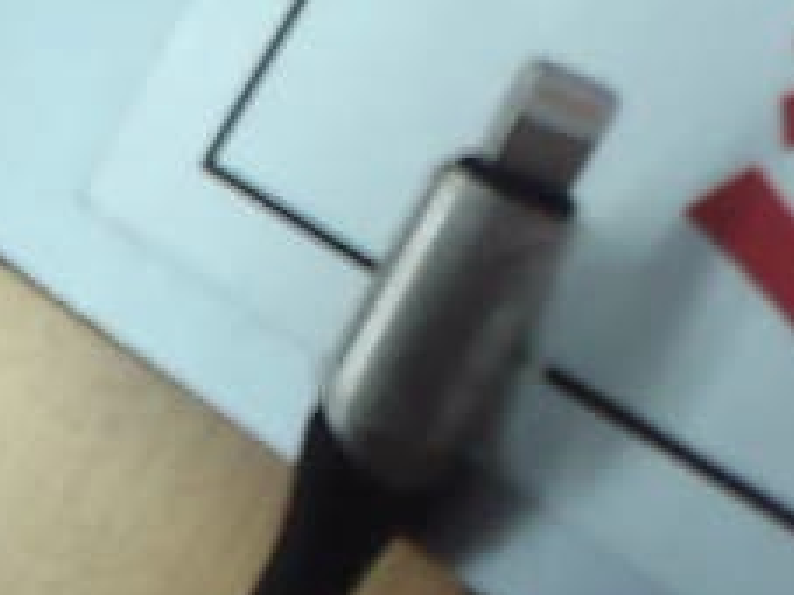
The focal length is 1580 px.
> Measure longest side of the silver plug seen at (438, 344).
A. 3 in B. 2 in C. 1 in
C. 1 in
